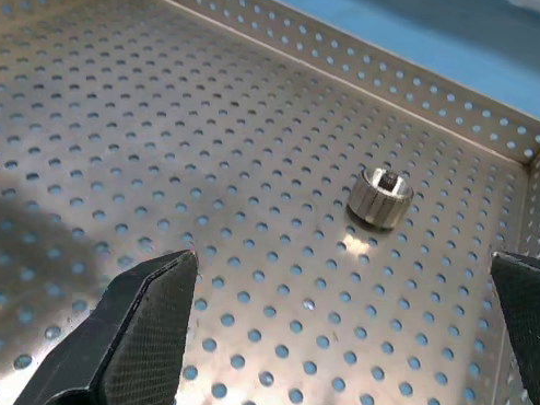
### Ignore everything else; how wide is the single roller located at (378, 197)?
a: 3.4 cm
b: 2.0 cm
a

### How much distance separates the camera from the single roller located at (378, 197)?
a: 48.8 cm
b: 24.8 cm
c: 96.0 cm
b

